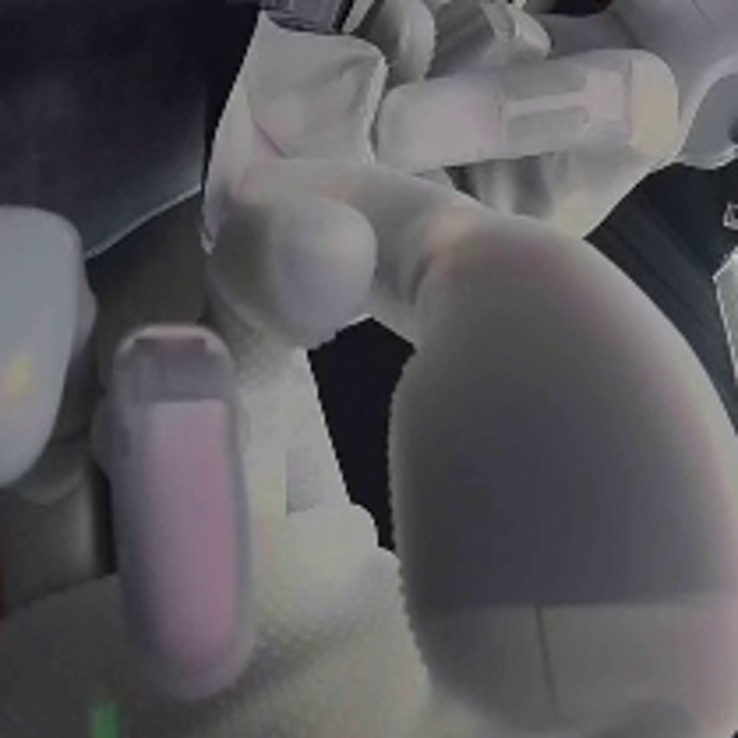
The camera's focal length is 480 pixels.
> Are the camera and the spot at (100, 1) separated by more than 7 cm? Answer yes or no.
Yes
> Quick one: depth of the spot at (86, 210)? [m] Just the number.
0.176
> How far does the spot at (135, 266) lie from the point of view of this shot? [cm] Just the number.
24.4
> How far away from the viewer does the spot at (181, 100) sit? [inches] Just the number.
7.3
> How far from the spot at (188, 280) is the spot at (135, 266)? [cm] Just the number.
7.6
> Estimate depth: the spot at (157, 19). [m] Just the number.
0.142
